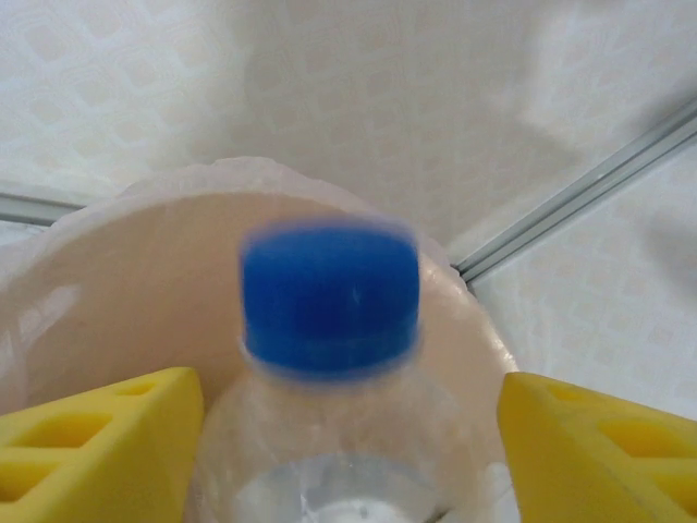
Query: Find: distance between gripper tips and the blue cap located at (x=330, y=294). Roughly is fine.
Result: 0.03 meters
